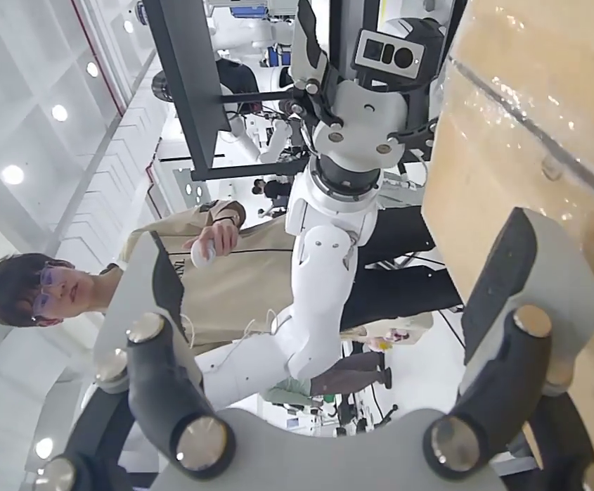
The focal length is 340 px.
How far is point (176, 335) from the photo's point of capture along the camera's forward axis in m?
0.085

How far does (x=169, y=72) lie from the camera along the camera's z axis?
1.818ft

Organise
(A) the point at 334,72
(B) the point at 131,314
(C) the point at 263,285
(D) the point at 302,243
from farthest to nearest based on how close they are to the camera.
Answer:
1. (C) the point at 263,285
2. (D) the point at 302,243
3. (A) the point at 334,72
4. (B) the point at 131,314

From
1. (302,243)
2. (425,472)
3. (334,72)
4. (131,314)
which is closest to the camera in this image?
(425,472)

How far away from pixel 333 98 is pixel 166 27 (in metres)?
0.416

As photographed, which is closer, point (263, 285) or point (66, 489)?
point (66, 489)

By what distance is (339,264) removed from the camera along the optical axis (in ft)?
1.348

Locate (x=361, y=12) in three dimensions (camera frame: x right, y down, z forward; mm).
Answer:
(101, -382, 508)

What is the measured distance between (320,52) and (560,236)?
7.51 inches

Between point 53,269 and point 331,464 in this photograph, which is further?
point 53,269

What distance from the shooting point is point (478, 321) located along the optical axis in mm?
85

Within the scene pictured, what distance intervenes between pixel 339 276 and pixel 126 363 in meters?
0.355

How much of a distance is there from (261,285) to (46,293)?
504 millimetres

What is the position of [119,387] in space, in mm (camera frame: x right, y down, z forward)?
(-37, 30, 81)

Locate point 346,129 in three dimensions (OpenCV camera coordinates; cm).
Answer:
(3.5, -8.4, 24.7)

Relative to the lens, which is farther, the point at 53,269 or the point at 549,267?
the point at 53,269

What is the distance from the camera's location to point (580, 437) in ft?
0.223

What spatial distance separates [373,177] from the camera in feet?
0.999

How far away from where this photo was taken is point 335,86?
24.0 cm

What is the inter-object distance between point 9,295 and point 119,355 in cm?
101.0

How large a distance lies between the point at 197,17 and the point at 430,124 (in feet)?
2.149

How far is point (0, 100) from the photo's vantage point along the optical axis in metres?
3.890

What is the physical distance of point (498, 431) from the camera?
0.059m
